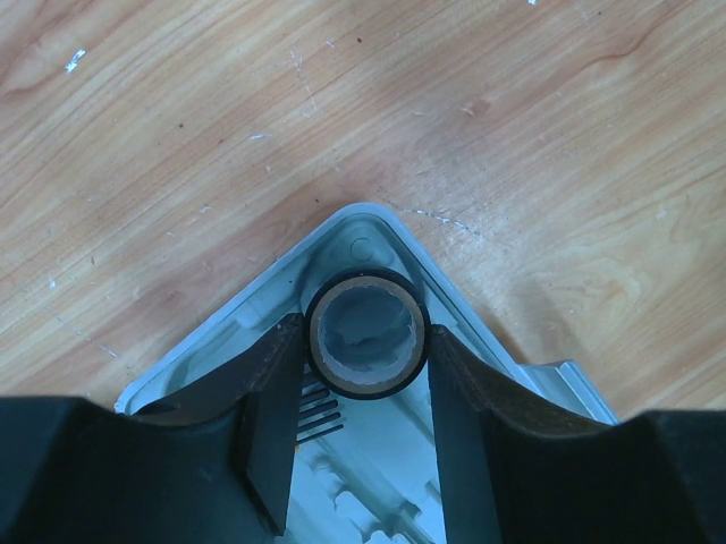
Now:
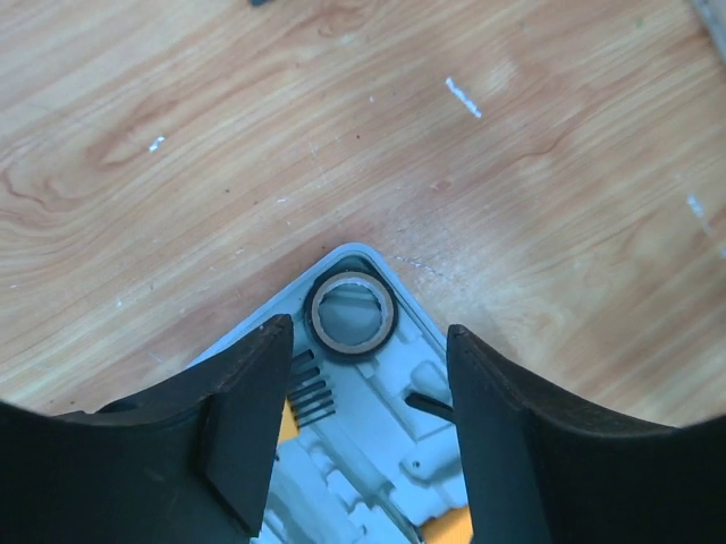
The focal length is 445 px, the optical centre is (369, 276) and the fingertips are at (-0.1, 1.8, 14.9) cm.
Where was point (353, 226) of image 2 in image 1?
[356, 169]
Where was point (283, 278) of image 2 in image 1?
[264, 243]
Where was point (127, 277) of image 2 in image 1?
[59, 248]
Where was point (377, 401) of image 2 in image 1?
[395, 410]
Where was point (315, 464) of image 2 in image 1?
[321, 482]
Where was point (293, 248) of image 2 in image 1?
[276, 203]
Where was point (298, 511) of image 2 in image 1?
[303, 536]
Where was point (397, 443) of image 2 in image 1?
[421, 460]
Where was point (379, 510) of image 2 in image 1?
[400, 538]
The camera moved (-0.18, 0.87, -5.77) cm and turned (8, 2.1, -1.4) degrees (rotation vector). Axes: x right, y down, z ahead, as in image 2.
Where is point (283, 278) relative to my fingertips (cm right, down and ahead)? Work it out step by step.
Same point in image 1: (264, 243)
Lens distortion: small
Corrected for the turn = (264, 243) rotated by (-8, -2.1, 1.4) degrees = (247, 302)
Disparity in x = 247 - 283 = -36 px
Pixels from centre = 247 - 369 = -122 px
Depth = (focal length * move right - pixels from centre * move ahead) / disparity = (445 * (-0.18) - (-122) * (-5.77)) / (-36) = (-80.1 - 703.94) / (-36) = -784.04 / (-36) = 21.8 cm
Right of the camera = (x - centre x) * depth / focal length = (283 - 369) * 21.8 / 445 = -4.2 cm
Down from the camera = (y - centre y) * depth / focal length = (278 - 276) * 21.8 / 445 = 0.1 cm
Offset = (right, down, depth) - fingertips = (-4.2, 0.1, 21.8) - (-0.1, 1.8, 14.9) = (-4.1, -1.7, 6.9) cm
If I closed now, would that point be between the fingertips? no
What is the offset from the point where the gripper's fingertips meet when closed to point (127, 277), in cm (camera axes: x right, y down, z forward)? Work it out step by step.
Same point in image 1: (59, 248)
Lens distortion: small
Corrected for the turn = (59, 248) rotated by (-8, -2.1, 1.4) degrees = (34, 302)
Disparity in x = 34 - 127 = -93 px
Pixels from centre = 34 - 369 = -335 px
Depth = (focal length * move right - pixels from centre * move ahead) / disparity = (445 * (-0.18) - (-335) * (-5.77)) / (-93) = (-80.1 - 1932.95) / (-93) = -2013.05 / (-93) = 21.6 cm
Right of the camera ~ -11.9 cm
Down from the camera ~ 0.1 cm
Offset = (right, down, depth) - fingertips = (-11.9, 0.1, 21.6) - (-0.1, 1.8, 14.9) = (-11.8, -1.7, 6.7) cm
If I closed now, would that point be between the fingertips? no
